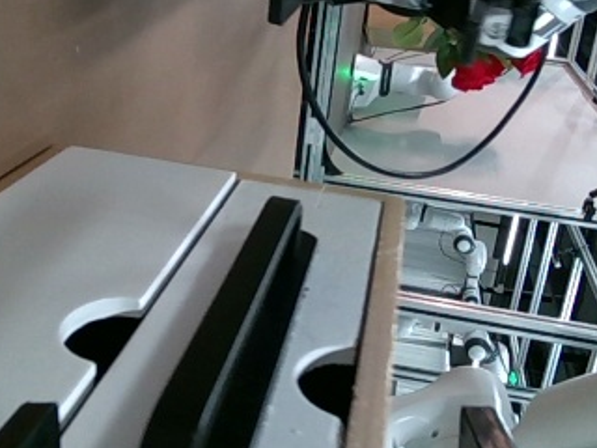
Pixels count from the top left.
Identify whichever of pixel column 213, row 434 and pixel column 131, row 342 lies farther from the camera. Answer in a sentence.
Pixel column 131, row 342 is farther.
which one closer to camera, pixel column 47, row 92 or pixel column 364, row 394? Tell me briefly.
pixel column 364, row 394
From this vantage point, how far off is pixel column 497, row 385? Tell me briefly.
Approximately 875mm.
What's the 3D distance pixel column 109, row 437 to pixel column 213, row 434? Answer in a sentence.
That's roughly 31mm.
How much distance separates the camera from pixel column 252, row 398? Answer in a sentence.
I'd say 237mm.
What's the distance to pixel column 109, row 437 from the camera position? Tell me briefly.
Approximately 219mm.
